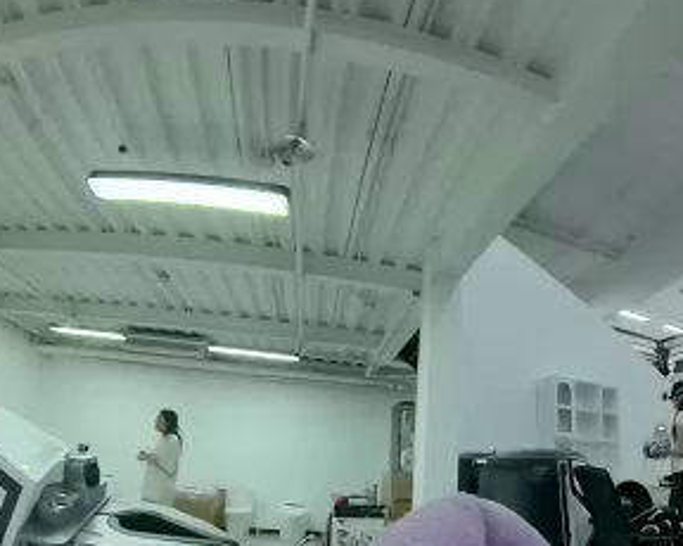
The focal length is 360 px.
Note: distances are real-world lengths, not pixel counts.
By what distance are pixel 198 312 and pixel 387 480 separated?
10.140 feet

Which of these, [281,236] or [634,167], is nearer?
[281,236]

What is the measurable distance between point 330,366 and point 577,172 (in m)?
5.14

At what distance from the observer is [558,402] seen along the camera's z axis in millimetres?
2919

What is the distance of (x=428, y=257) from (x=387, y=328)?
1486 mm

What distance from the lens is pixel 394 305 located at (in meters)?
3.82

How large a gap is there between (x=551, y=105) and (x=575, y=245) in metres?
6.72

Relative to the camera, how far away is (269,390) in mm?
5522

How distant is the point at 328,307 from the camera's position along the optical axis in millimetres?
4047

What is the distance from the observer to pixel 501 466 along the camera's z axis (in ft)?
5.68

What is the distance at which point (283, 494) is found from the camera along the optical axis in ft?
15.81

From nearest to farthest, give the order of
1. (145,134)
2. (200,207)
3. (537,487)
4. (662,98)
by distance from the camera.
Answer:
(537,487) < (145,134) < (200,207) < (662,98)

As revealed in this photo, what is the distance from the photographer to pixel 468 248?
2.29m

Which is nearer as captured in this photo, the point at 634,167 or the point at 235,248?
the point at 235,248

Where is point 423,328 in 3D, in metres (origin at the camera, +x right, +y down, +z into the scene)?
(0.594, 0.396, 2.597)

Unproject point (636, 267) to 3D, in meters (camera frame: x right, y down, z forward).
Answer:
(6.266, -0.551, 6.338)

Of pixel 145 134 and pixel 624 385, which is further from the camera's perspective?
pixel 624 385

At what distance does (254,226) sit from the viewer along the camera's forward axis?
2920 mm

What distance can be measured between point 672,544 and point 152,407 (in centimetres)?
635.3

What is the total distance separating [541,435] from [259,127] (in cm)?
340.8

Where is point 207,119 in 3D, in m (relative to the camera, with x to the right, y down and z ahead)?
(-0.735, -0.846, 2.033)

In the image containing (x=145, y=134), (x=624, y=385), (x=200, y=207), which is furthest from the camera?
(x=624, y=385)

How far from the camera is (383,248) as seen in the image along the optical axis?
2.92 metres
